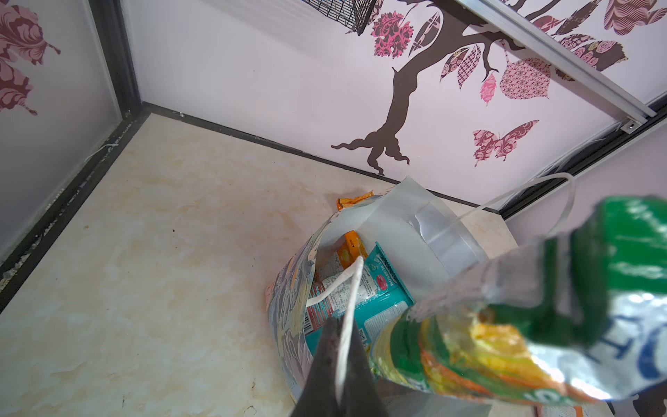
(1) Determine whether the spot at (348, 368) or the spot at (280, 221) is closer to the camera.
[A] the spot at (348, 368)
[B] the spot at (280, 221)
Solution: A
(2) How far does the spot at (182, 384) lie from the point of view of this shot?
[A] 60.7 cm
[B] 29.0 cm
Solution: B
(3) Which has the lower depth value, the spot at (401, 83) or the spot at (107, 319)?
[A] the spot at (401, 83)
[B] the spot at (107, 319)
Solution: B
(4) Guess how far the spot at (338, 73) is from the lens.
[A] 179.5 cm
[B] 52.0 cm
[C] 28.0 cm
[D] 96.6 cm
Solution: B
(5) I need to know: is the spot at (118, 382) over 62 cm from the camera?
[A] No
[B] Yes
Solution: A
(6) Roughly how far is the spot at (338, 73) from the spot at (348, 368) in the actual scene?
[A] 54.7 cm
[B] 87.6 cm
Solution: A
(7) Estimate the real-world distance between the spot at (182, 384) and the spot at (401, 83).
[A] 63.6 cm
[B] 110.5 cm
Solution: A
